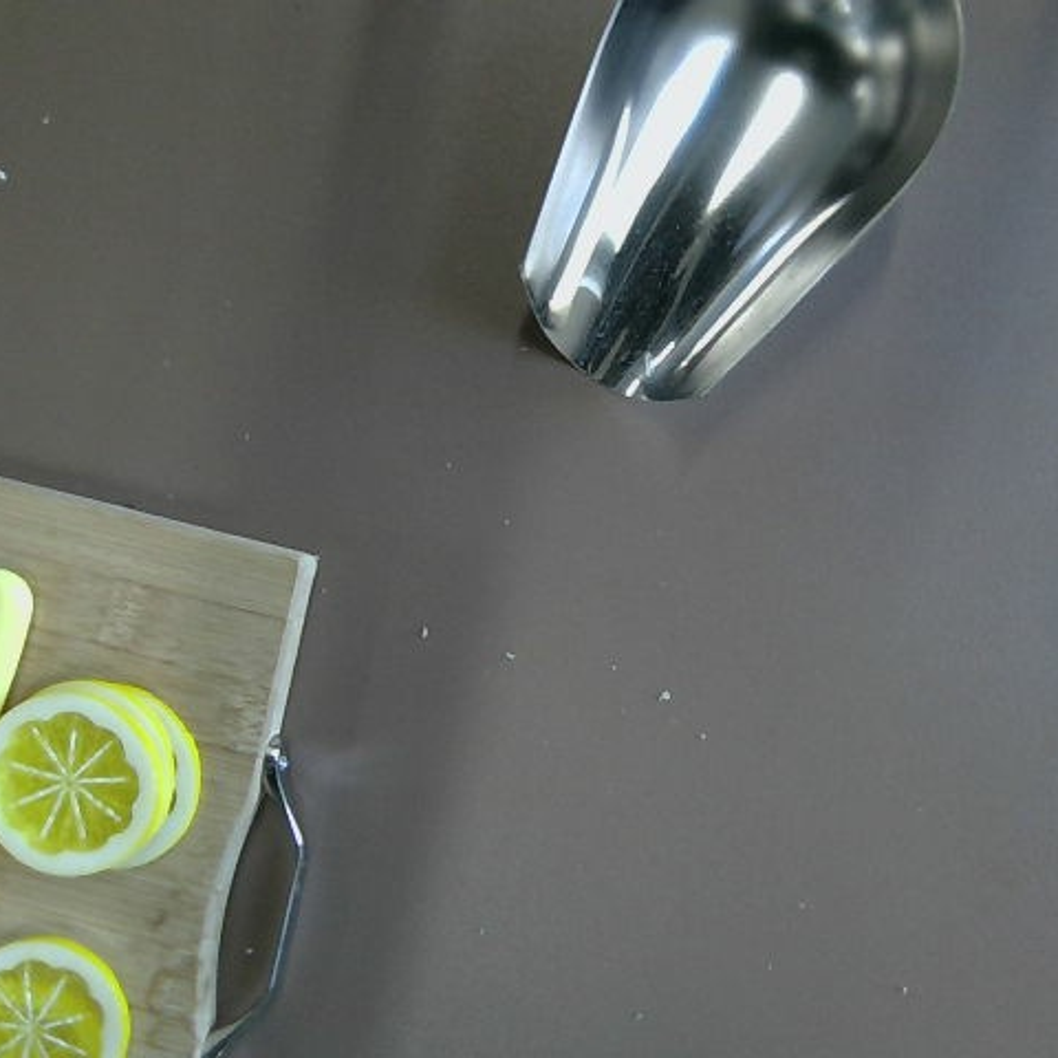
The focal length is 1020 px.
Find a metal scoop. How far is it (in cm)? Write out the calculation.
Position in the image: (743, 133)
Opposite edges: (574, 120), (867, 225)
Apparent span = √((867 − 574)² + (225 − 120)²) = 311 px
Actual span ≈ 8.9 cm
Depth = focal length × actual span / apparent span = 1020 × 8.9 / 311 = 29.2 cm
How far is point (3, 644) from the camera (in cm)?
31.9
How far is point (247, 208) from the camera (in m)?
0.334
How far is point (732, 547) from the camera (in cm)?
32.8
